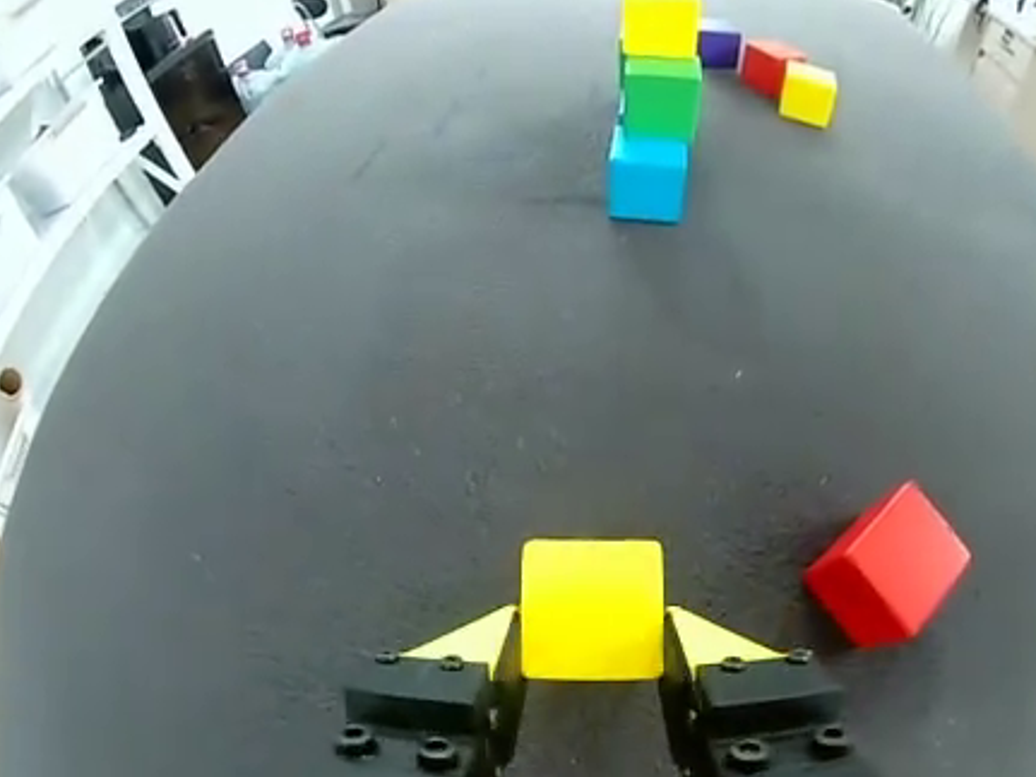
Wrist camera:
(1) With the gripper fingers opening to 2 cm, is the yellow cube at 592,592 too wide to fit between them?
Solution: Yes.
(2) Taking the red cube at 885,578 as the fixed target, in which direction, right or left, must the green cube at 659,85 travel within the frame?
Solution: right
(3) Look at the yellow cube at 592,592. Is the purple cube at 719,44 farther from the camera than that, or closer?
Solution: farther
